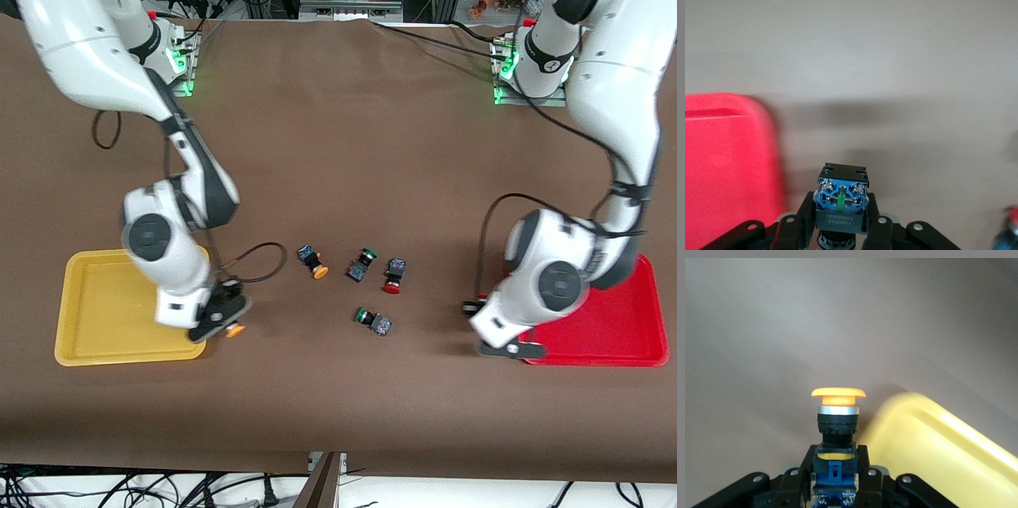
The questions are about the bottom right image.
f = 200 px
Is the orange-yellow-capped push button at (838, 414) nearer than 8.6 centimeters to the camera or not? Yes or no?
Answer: no
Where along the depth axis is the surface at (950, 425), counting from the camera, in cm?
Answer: 22.4
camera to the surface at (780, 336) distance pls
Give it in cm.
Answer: 23.7
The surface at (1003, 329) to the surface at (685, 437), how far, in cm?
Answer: 40.4
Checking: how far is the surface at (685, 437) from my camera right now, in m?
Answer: 0.235
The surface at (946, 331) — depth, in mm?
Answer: 243
